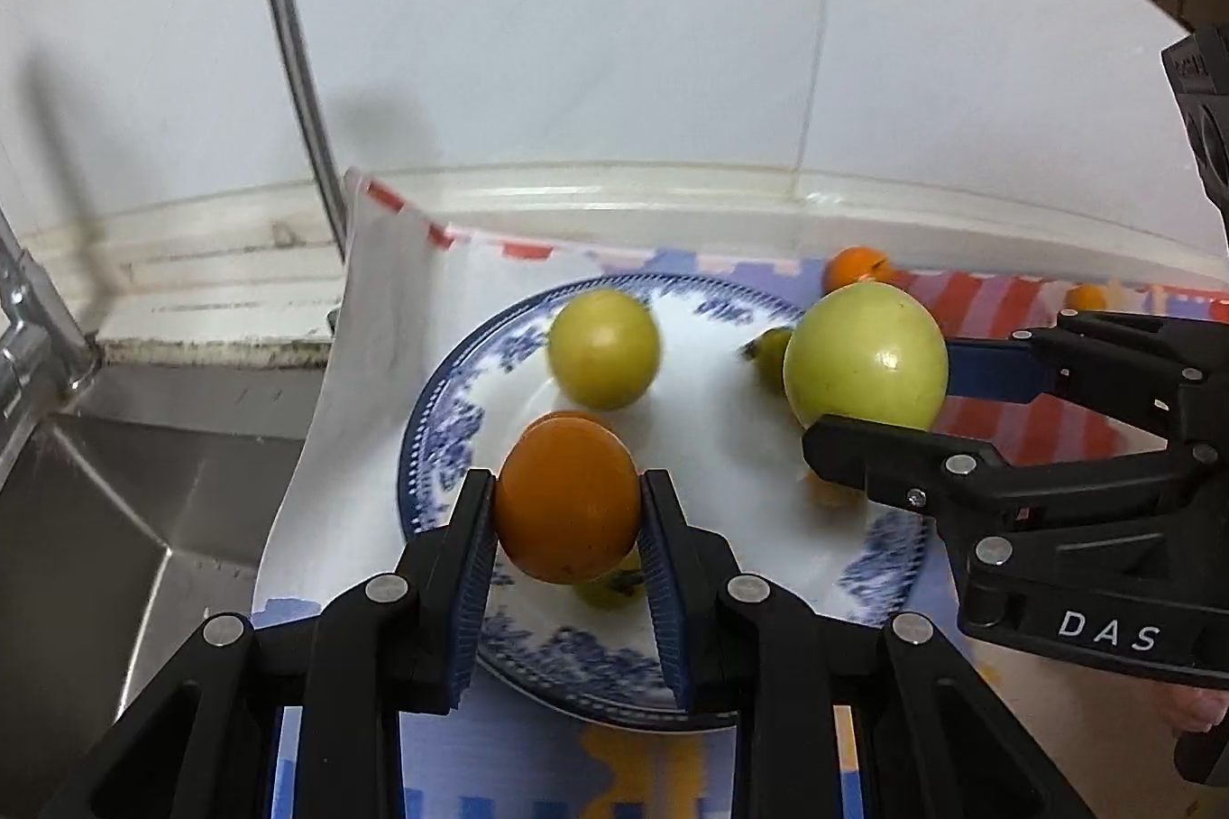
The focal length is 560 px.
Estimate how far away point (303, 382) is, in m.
0.28
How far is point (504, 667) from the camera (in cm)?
15.4
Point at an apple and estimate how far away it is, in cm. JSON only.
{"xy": [866, 353], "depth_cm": 12.7}
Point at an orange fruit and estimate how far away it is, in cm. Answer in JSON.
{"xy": [564, 499], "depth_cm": 10.2}
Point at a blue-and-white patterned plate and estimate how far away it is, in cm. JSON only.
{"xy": [705, 422], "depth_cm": 23.7}
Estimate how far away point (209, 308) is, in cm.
31.7
